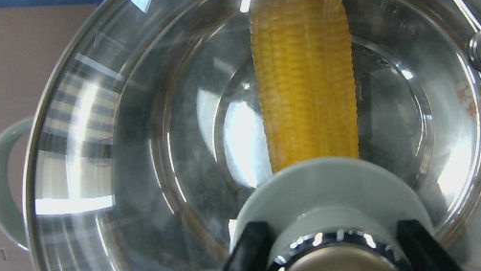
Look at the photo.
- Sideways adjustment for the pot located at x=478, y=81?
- Right: 3.0 inches
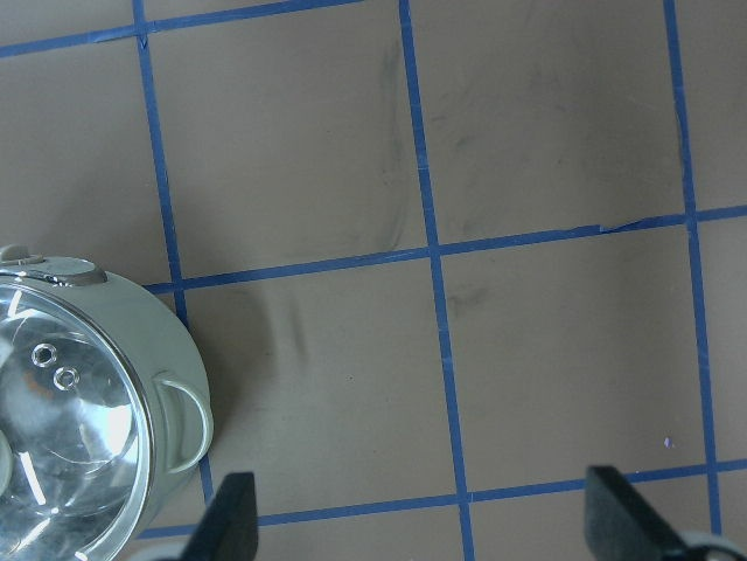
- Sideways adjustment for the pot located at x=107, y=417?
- Left: 8.8 inches
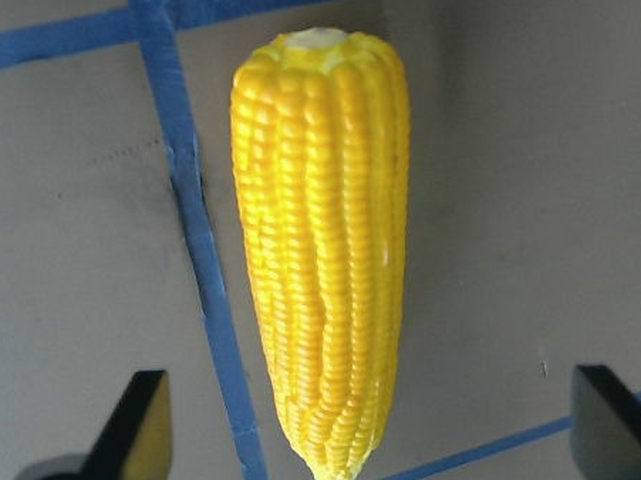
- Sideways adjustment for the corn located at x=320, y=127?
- Left: 0.4 inches
